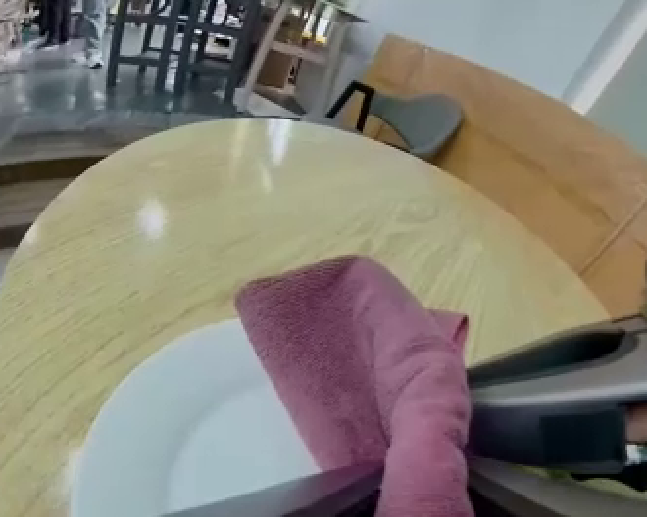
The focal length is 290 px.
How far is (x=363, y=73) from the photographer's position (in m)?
1.687

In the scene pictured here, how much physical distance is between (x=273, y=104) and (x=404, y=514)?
2.512 metres

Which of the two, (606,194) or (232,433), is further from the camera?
(606,194)

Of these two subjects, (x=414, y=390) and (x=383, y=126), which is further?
(x=383, y=126)

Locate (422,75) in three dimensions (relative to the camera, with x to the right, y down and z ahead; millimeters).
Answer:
(411, -886, 1266)

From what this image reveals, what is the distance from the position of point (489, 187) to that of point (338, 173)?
892 millimetres

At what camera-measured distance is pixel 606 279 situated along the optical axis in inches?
22.58

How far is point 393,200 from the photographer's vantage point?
11.93 inches

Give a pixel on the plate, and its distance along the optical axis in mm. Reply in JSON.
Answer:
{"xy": [171, 439], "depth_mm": 94}

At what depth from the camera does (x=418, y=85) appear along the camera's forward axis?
1.289 meters

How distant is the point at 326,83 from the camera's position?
5.904 ft

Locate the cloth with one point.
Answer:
(377, 376)

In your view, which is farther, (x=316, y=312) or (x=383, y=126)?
(x=383, y=126)

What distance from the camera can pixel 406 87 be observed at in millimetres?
1363

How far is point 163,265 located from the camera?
161 mm

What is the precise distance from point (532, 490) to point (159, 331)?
15.5cm

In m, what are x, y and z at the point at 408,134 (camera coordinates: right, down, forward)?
(0.347, -0.558, 1.239)

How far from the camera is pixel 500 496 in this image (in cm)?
5.3

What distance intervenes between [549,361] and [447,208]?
0.265 m
